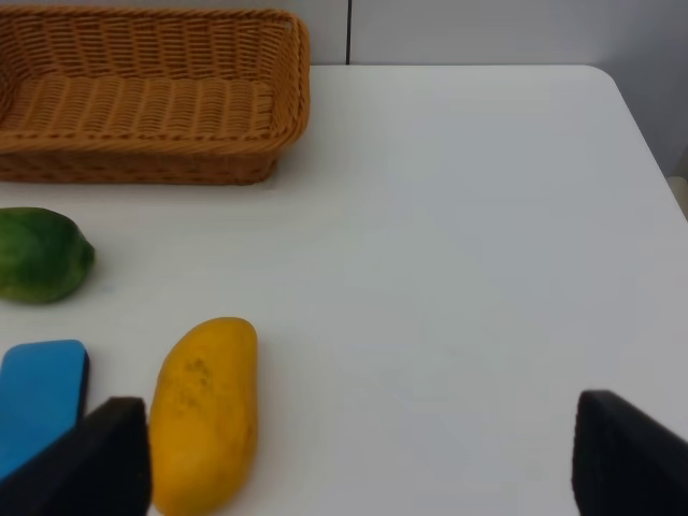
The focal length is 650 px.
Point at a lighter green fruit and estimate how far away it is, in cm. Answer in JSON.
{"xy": [41, 254], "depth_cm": 42.1}
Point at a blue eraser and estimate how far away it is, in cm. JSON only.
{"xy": [37, 398], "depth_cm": 39.1}
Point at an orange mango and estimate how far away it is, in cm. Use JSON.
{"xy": [204, 414], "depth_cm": 34.9}
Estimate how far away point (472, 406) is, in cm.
41.2
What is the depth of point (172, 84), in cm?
61.2
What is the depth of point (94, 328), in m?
0.45
